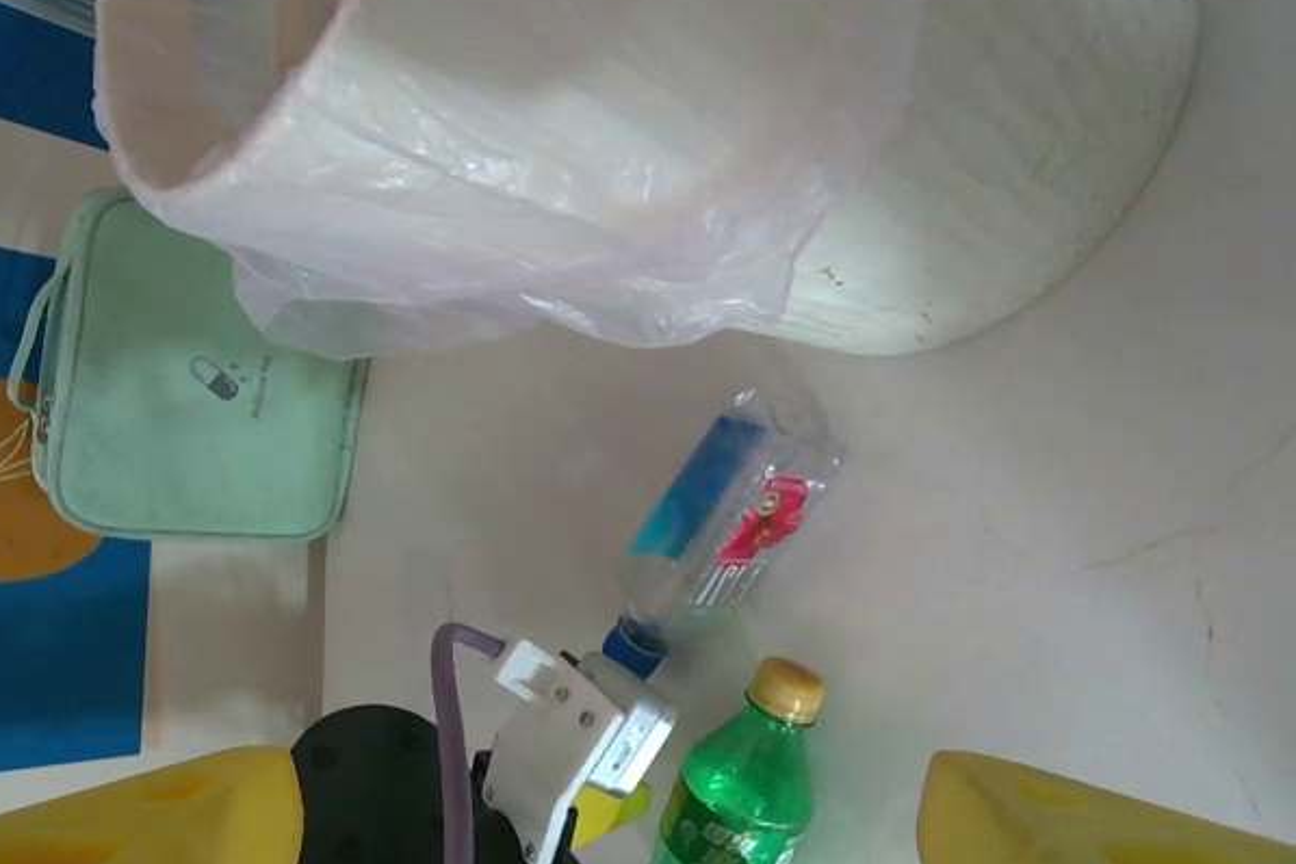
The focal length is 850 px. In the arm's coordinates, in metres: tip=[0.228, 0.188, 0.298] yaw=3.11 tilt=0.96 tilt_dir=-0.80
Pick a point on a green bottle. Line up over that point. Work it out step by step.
Green bottle: at (744, 802)
Going straight down, the gripper lands at: (1204, 669)
Offset right in the image ~ -0.158 m
Offset up in the image ~ -0.062 m
Image right, in the arm's axes = (cos(yaw), sin(yaw)) = (cos(3.11), sin(3.11)) = (-1.000, 0.032)
Image up, in the arm's axes = (-sin(yaw), cos(yaw)) = (-0.032, -1.000)
Move = offset right * image right + offset up * image up = -0.158 * (-1.000, 0.032) + (-0.062) * (-0.032, -1.000) = (0.160, 0.057) m
New position = tip + move = (0.228, 0.188) + (0.160, 0.057) = (0.388, 0.245) m
Length of the move = sqrt(0.160**2 + 0.057**2) = 0.170 m
Lined up already (within 0.02 m)? 0.170 >= 0.02, so no
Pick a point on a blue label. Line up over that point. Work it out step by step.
Blue label: at (696, 486)
Going straight down, the gripper lands at: (1204, 669)
Offset right in the image ~ -0.183 m
Offset up in the image ~ 0.076 m
Image right, in the arm's axes = (cos(yaw), sin(yaw)) = (cos(3.11), sin(3.11)) = (-1.000, 0.032)
Image up, in the arm's axes = (-sin(yaw), cos(yaw)) = (-0.032, -1.000)
Move = offset right * image right + offset up * image up = -0.183 * (-1.000, 0.032) + 0.076 * (-0.032, -1.000) = (0.181, -0.082) m
New position = tip + move = (0.228, 0.188) + (0.181, -0.082) = (0.409, 0.106) m
Length of the move = sqrt(0.181**2 + (-0.082)**2) = 0.199 m
Lined up already (within 0.02 m)? 0.199 >= 0.02, so no
